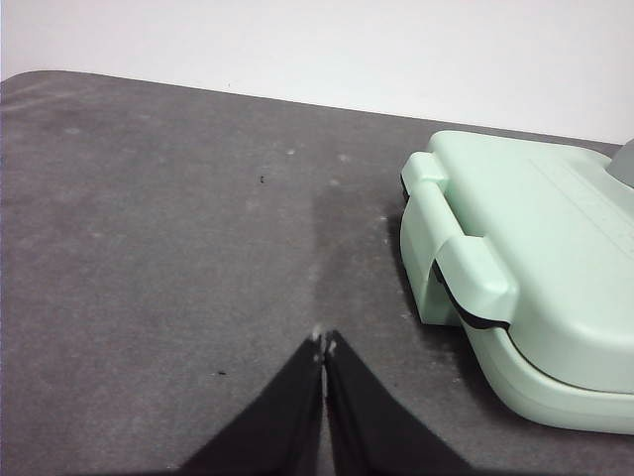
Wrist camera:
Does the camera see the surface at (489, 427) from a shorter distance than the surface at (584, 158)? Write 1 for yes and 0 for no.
1
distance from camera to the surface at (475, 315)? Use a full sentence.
The distance between the lens and the surface at (475, 315) is 9.2 inches.
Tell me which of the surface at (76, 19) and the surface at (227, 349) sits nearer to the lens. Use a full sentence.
Weighing the surface at (76, 19) against the surface at (227, 349) for camera distance, the nearer is the surface at (227, 349).
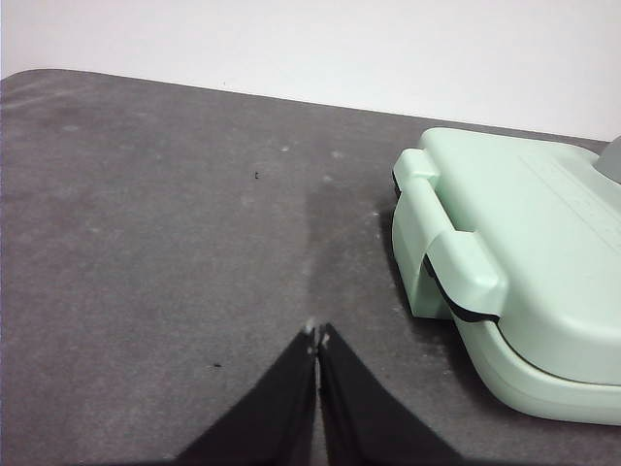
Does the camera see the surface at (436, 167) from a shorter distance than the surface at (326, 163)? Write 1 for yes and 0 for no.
1
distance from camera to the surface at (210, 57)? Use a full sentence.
The distance between the lens and the surface at (210, 57) is 26.0 inches.
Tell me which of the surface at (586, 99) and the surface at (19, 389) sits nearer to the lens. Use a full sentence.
Weighing the surface at (586, 99) against the surface at (19, 389) for camera distance, the nearer is the surface at (19, 389).
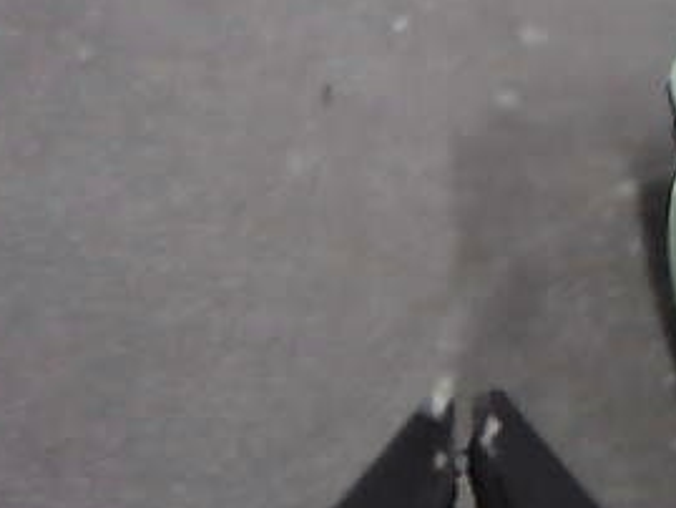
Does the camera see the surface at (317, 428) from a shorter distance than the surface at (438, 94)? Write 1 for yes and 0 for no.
1
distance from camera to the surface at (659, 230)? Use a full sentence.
The distance between the lens and the surface at (659, 230) is 15.8 inches.
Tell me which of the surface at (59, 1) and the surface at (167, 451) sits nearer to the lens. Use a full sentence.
Weighing the surface at (59, 1) against the surface at (167, 451) for camera distance, the nearer is the surface at (167, 451).
